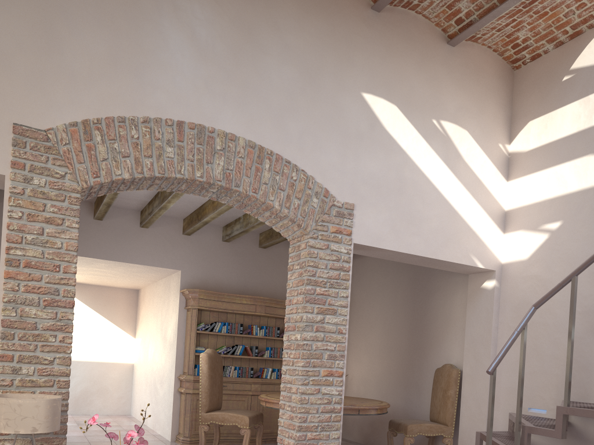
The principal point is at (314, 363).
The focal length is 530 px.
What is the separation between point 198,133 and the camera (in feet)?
13.0

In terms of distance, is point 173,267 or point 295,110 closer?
point 295,110

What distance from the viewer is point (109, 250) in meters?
6.41

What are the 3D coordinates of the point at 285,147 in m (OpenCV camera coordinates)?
(-0.24, -1.77, 4.32)

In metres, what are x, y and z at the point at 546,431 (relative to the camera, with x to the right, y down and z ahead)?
(1.74, 0.52, 3.96)

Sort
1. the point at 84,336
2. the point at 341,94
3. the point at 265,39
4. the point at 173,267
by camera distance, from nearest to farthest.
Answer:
the point at 265,39 → the point at 341,94 → the point at 173,267 → the point at 84,336

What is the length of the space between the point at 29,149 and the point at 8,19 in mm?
810

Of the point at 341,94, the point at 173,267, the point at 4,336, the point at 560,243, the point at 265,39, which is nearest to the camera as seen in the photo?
the point at 4,336

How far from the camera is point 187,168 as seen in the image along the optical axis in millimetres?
3929

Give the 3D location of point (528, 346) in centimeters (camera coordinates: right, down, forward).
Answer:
(213, -16, 523)

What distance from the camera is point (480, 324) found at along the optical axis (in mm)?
5689

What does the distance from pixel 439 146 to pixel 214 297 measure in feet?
10.7

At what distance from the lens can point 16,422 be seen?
3087 mm

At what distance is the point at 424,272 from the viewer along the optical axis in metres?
6.66

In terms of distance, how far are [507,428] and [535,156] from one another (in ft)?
9.06

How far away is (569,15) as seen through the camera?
4.77m

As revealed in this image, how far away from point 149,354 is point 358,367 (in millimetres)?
3289

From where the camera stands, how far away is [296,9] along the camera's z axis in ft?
14.2

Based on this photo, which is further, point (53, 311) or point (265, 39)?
point (265, 39)

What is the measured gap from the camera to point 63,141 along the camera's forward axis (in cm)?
352

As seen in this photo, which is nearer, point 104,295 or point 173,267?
point 173,267

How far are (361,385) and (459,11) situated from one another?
4.67 meters

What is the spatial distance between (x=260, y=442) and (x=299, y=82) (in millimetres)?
3699
